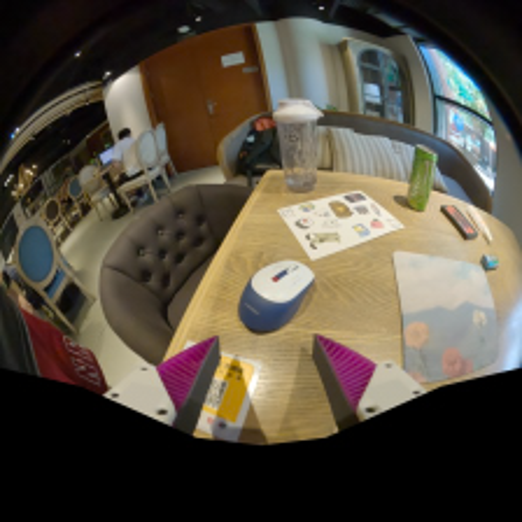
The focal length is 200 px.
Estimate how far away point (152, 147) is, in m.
2.01
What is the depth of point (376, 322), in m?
0.22
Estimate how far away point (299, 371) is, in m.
0.20
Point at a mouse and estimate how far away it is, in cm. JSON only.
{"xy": [273, 294], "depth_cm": 23.2}
